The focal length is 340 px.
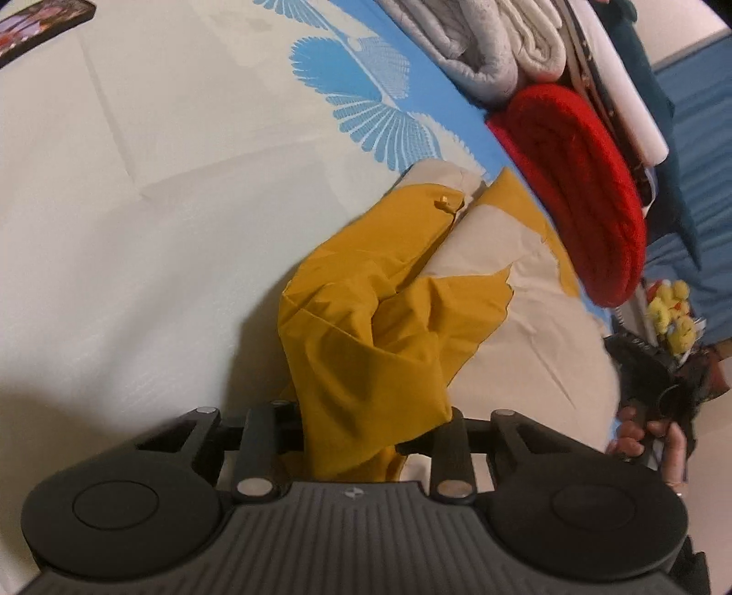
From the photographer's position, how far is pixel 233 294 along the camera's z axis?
0.571 feet

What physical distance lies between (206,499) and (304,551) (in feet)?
0.074

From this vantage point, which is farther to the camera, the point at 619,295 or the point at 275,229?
the point at 619,295

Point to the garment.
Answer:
[366,320]

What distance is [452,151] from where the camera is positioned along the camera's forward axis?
1.511 feet

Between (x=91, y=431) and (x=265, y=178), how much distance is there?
18.6cm

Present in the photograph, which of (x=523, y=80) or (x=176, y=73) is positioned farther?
(x=523, y=80)

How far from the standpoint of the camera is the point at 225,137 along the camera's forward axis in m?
0.205

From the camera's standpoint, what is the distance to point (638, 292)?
1.079 metres

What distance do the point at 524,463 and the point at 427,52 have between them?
848mm

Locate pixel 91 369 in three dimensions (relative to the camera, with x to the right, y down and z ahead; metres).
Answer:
(-0.116, 0.028, 0.114)

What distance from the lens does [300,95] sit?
276 mm

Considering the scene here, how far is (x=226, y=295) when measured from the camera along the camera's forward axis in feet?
0.560

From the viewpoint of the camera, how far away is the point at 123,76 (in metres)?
0.159

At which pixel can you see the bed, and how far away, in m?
[137, 229], 0.148 m

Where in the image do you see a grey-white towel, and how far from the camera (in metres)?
[494, 50], 0.545 metres

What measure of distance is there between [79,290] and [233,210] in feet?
0.339

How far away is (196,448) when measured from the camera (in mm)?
72

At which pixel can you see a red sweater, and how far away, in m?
[581, 192], 0.641 m

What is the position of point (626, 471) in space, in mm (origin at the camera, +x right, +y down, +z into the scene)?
(60, 37, 52)
